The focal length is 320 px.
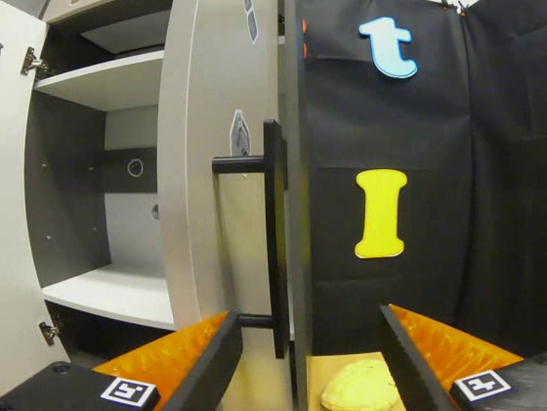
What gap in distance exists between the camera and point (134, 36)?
1.901ft

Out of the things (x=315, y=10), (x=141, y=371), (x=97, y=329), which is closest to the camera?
(x=141, y=371)

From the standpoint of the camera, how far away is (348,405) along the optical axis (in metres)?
0.508

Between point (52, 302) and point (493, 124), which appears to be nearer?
point (52, 302)

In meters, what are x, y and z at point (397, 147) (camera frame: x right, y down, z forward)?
(0.372, -0.194, 0.878)

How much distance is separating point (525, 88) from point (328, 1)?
2.527 feet

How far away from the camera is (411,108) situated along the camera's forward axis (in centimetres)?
86.1

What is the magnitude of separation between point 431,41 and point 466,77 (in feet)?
0.628

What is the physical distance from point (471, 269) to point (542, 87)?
0.654m

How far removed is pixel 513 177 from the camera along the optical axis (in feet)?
2.254

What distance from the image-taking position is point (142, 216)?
669 mm

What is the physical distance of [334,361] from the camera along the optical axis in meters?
0.767

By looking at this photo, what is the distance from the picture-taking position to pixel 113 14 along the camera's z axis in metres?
0.442

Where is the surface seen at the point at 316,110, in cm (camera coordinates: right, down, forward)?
(13.1, -32.8, 90.9)

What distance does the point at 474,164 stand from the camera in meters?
0.831

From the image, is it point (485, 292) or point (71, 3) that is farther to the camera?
point (485, 292)

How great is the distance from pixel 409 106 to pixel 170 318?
2.953 feet

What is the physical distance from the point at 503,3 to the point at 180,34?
111.6 cm

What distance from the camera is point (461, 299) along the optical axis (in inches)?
33.71

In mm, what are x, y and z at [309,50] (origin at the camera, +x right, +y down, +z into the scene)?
(109, -570, 905)

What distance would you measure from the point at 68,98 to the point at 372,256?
3.068 feet

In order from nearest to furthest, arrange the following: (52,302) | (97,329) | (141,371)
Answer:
(141,371)
(52,302)
(97,329)

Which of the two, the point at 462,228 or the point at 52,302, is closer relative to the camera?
the point at 52,302
